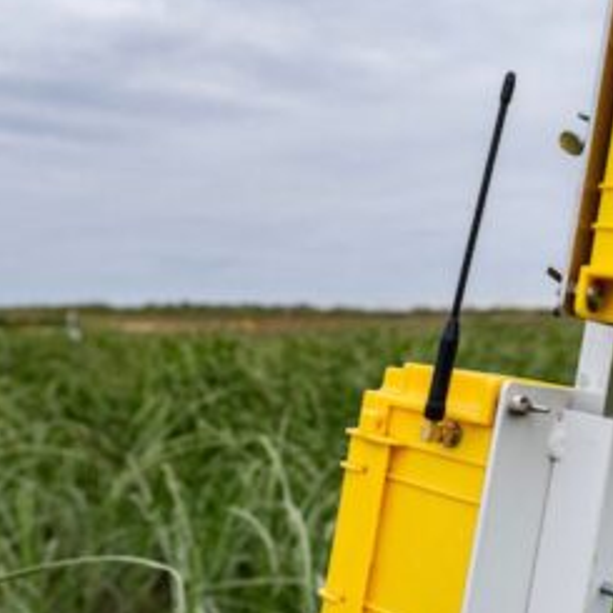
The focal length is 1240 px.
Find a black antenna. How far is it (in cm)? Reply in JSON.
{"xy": [464, 273], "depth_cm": 59.9}
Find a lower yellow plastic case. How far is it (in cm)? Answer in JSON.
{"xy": [406, 549], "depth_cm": 61.8}
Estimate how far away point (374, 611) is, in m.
0.63
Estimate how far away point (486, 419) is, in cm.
57.3
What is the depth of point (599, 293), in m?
0.59
